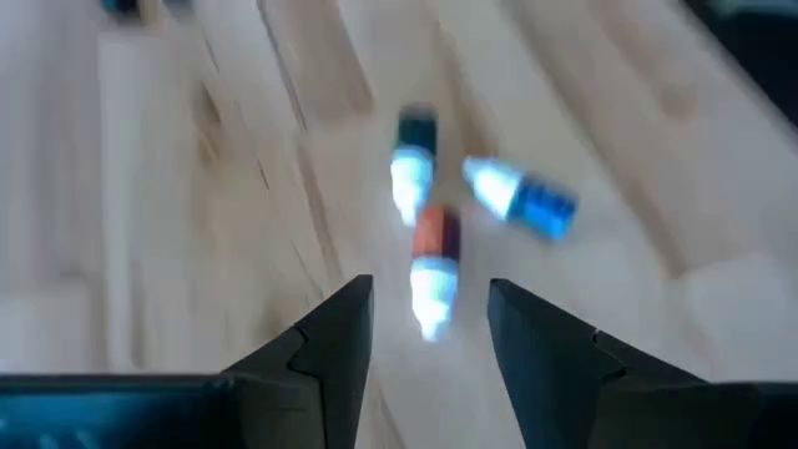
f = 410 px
In the real world, how wide is the white cap at x=491, y=176?
=> roughly 2 centimetres
